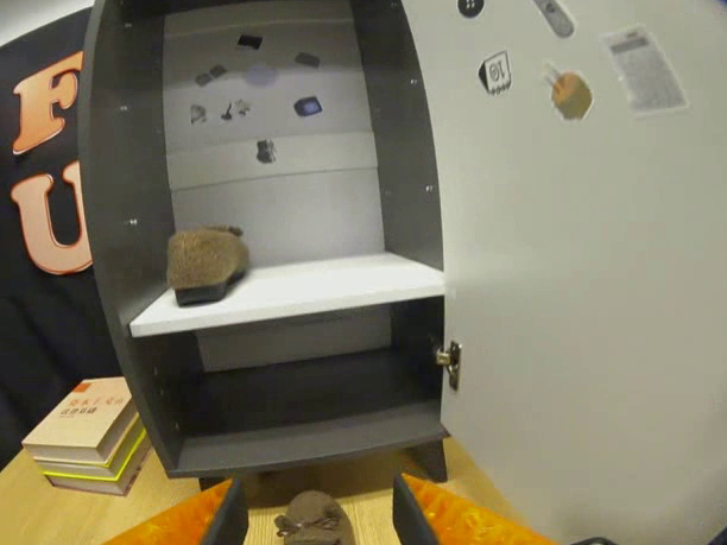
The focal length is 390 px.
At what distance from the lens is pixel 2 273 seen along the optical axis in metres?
0.637

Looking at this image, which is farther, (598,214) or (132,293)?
(132,293)

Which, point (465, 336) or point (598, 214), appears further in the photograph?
point (465, 336)

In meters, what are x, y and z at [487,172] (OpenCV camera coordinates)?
(0.098, -0.091, 0.288)

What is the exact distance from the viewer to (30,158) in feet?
2.053

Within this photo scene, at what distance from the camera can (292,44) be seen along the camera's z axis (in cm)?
57.0

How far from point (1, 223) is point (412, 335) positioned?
962 mm

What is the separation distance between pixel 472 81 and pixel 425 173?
0.187 metres

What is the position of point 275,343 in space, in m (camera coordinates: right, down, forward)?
(-0.139, 0.128, 0.591)

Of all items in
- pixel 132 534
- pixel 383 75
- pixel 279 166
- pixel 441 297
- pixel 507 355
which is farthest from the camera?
pixel 279 166

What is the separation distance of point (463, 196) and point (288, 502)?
0.444 metres

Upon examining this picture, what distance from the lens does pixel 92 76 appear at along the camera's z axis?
26.3 centimetres

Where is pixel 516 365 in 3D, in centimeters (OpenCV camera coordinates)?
(12.3, 7.9, 28.4)

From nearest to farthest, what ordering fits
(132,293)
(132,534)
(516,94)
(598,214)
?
(132,534) < (598,214) < (516,94) < (132,293)

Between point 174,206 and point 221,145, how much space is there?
5.27 inches

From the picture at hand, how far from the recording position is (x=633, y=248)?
0.172 metres

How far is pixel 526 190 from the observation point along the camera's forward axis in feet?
0.818

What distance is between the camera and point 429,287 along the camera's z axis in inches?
15.16

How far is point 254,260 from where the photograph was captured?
1.986ft

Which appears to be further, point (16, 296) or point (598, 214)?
point (16, 296)

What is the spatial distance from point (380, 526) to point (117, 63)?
689 millimetres

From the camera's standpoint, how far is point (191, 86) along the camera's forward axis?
0.534 meters

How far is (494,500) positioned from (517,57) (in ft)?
1.668
